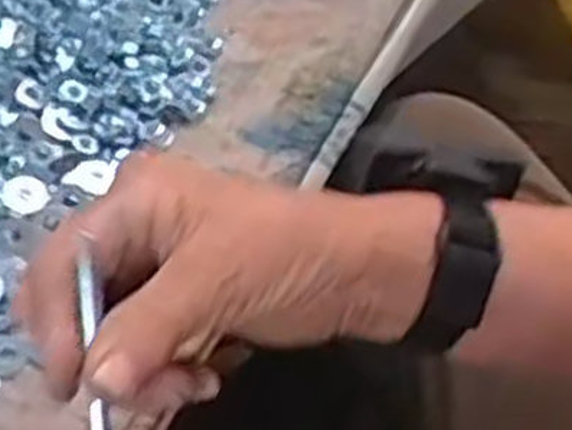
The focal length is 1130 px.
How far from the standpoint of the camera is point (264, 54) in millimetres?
634

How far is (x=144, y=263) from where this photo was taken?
0.398 meters

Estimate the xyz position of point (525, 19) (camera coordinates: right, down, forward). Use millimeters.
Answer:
(184, -150, 848)

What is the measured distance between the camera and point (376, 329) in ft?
1.437

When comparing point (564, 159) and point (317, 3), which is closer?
point (317, 3)

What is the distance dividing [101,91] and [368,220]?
0.221 m

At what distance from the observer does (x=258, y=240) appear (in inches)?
15.37

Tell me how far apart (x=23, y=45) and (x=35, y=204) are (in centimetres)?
8.6

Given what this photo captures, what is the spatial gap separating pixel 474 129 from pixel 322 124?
11.9cm

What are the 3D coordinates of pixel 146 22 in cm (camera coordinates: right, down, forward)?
(-7.6, -10.5, 61.9)

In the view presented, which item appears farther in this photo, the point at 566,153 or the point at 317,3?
the point at 566,153

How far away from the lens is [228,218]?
0.395 metres

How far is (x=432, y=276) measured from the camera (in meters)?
0.422

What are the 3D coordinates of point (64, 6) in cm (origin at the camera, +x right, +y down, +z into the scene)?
(-11.6, -11.0, 59.9)

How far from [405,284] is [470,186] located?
61 mm

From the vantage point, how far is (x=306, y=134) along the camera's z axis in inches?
23.11

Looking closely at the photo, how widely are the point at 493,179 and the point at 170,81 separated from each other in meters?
0.210

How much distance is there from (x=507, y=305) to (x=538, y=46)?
1.562ft

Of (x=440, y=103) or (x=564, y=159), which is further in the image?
(x=564, y=159)

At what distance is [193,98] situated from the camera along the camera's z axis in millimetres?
605

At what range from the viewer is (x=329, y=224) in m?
0.409
